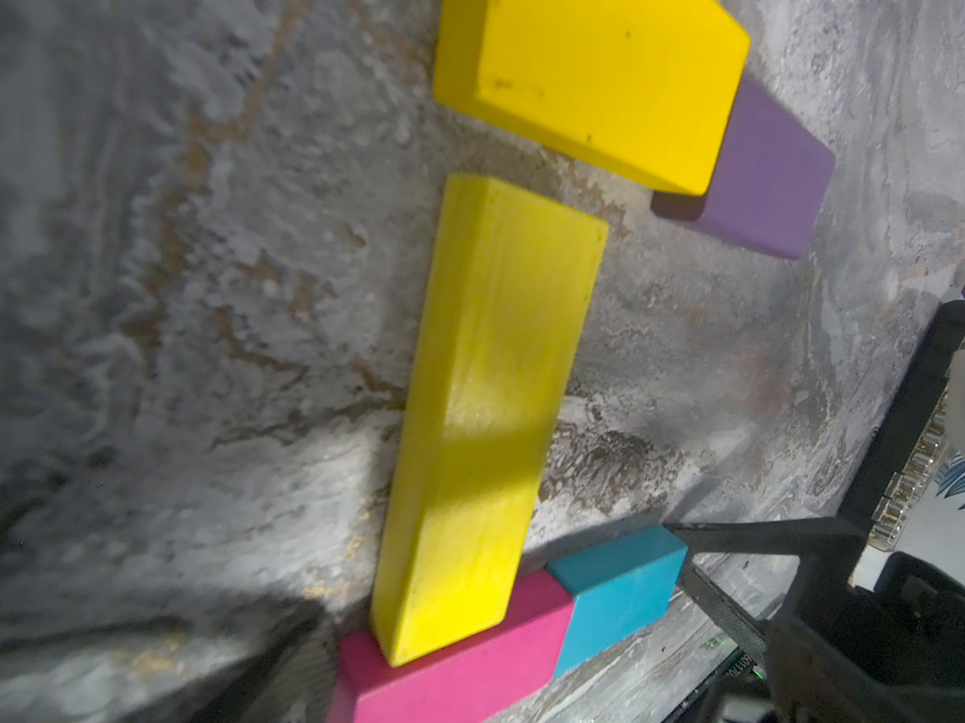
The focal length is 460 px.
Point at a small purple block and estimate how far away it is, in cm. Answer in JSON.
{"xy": [757, 209], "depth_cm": 11.5}
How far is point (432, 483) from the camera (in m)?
0.082
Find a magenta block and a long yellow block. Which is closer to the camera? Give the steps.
Magenta block: at (402, 709), depth ≈ 9.9 cm
Long yellow block: at (516, 257), depth ≈ 7.5 cm
Compare the depths: 7.5 < 9.9
Closer: long yellow block
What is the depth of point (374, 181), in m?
0.070
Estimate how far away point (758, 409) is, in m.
0.202
